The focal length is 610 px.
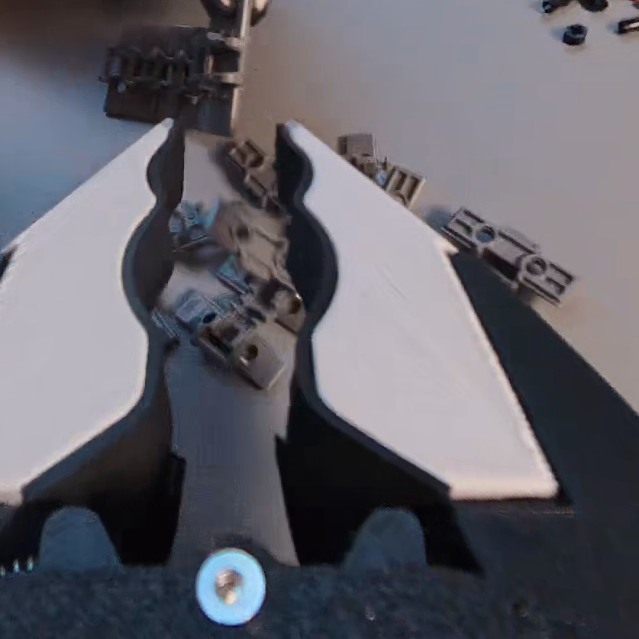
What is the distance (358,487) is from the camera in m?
0.08

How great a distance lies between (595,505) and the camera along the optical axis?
72mm

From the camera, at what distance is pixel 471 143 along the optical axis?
20.9 cm

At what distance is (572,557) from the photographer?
0.221ft

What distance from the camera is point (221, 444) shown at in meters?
0.18
